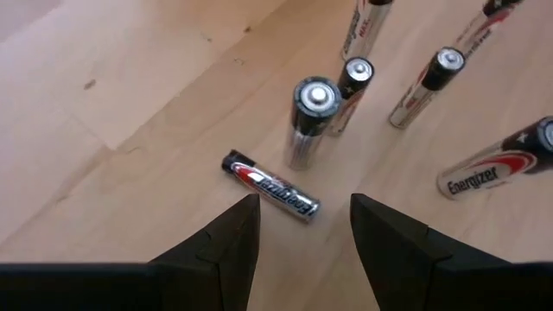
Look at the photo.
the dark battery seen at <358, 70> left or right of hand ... Right
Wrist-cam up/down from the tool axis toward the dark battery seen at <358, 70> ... Up
